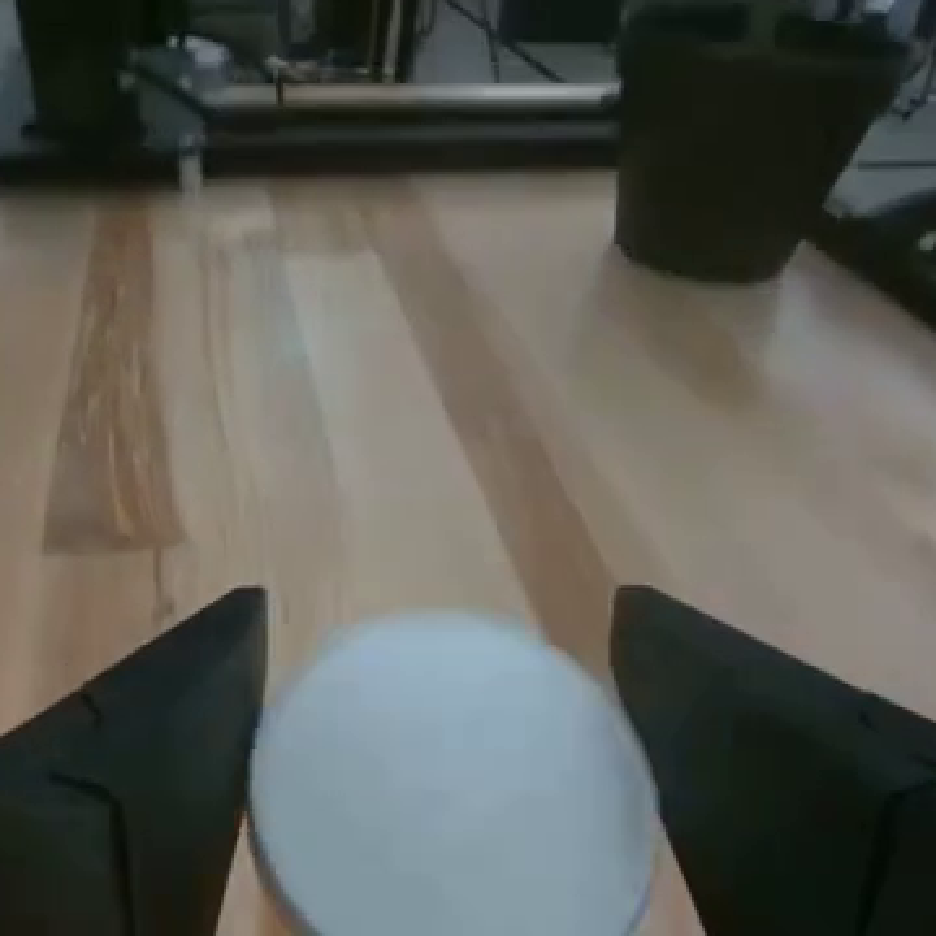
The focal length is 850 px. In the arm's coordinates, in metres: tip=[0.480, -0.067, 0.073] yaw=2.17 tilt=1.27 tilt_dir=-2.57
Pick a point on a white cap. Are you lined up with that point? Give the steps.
White cap: at (443, 755)
Spot straight below the gripper: (384, 927)
Gap right in the picture ≈ -0.002 m
Gap up in the picture ≈ -0.025 m (as if seen from straight overhead; perspective puts the point's pixel above the landing spot)
Picture right, in the arm's axes = (cos(yaw), sin(yaw)) = (cos(2.17), sin(2.17)) = (-0.564, 0.826)
Picture up, in the arm's axes = (-sin(yaw), cos(yaw)) = (-0.826, -0.564)
Move = gap right * picture right + gap up * picture up = -0.002 * (-0.564, 0.826) + (-0.025) * (-0.826, -0.564) = (0.022, 0.012) m
Target = tip + move = (0.480, -0.067) + (0.022, 0.012) = (0.502, -0.055) m
Length of the move = sqrt(0.022^2 + 0.012^2) = 0.025 m
Lined up (within 0.02 m)? 0.025 >= 0.02, so no
